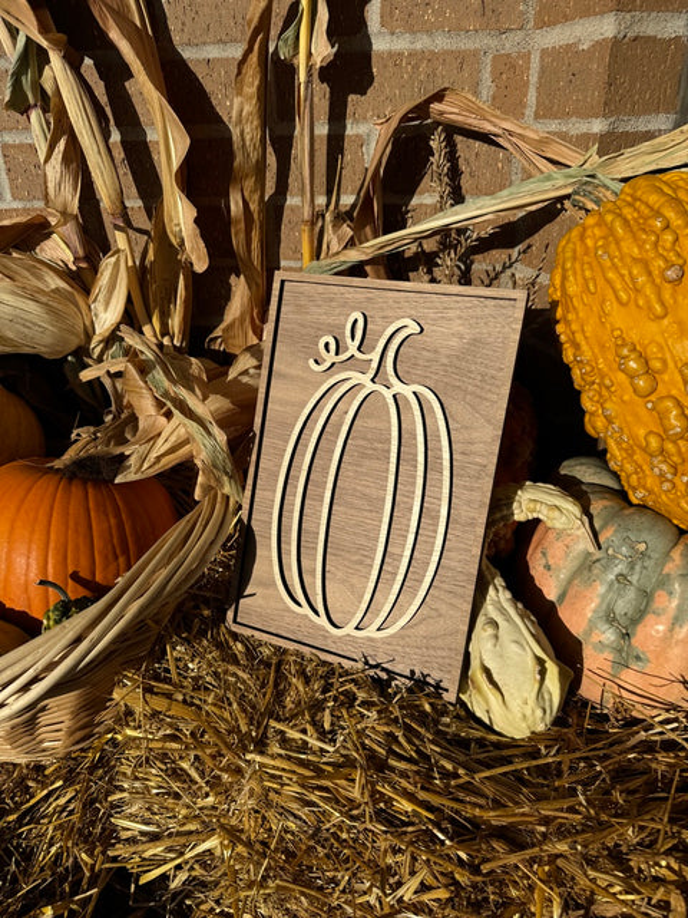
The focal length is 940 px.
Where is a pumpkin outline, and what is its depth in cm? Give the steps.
Position in the image: (328, 409)
Edge pixels: (346, 633), (363, 314)
Span in pixels = sqrt((363 - 346)^2 + (633 - 314)^2) = 319 px
True span: about 30.0 cm
Depth = focal length * true span / span in pixels = 940 * 30.0 / 319 = 88.4 cm
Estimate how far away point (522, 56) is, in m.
1.021
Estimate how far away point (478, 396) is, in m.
0.839
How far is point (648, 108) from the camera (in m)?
1.003
